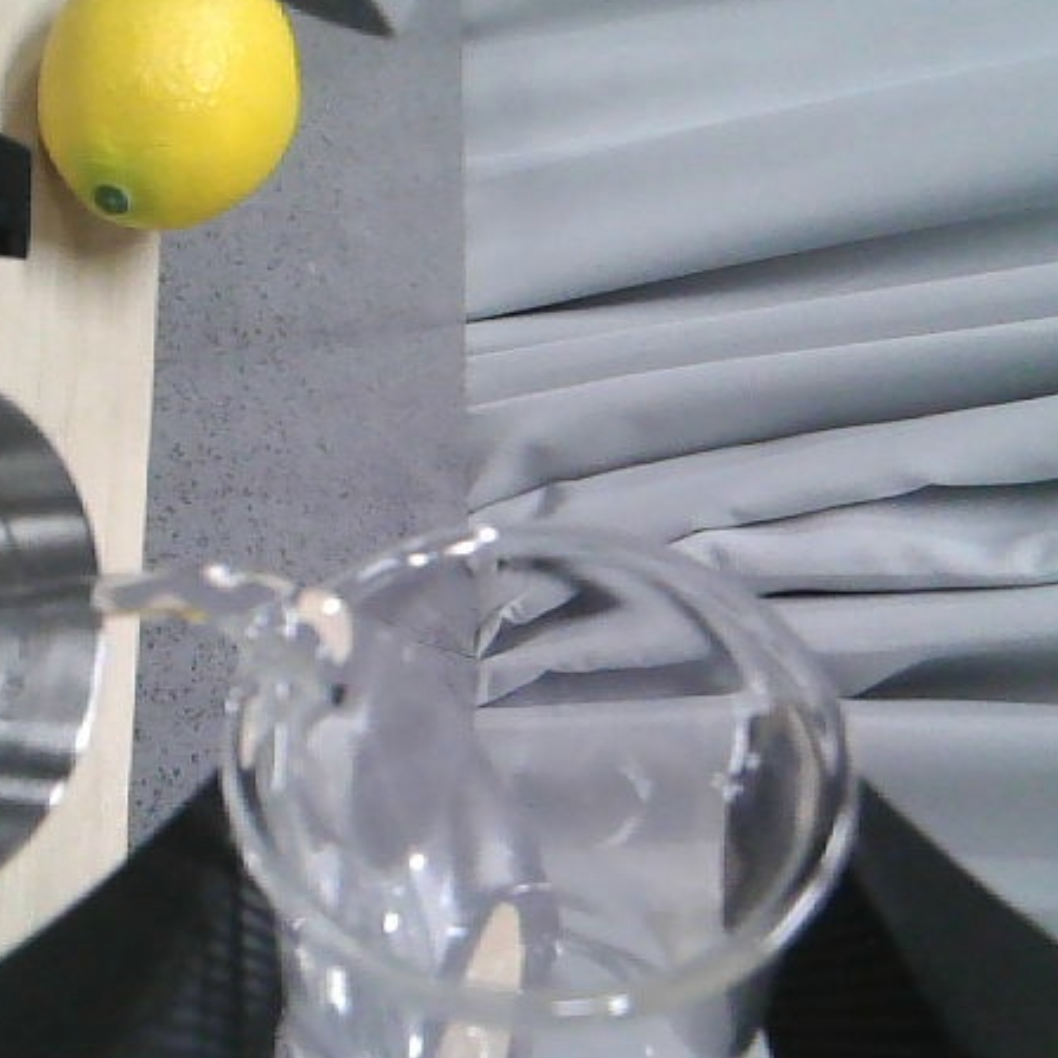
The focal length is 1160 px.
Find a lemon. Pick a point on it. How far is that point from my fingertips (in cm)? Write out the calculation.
Where the fingertips would meet: pixel (547, 803), depth ≈ 11.7 cm
Lemon: pixel (166, 76), depth ≈ 28.4 cm
Ahead = object depth - fingertip depth = 28.4 - 11.7 = 16.7 cm
Right of the fingertips ≈ -9.2 cm
Down from the fingertips ≈ -13.2 cm
Straight-line distance = sqrt(ahead^2 + right^2 + down^2) = sqrt(16.7^2 + (-9.2)^2 + (-13.2)^2) = 23.2 cm
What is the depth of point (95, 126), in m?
0.28
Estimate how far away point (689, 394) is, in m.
0.64
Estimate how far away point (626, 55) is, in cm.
74.3
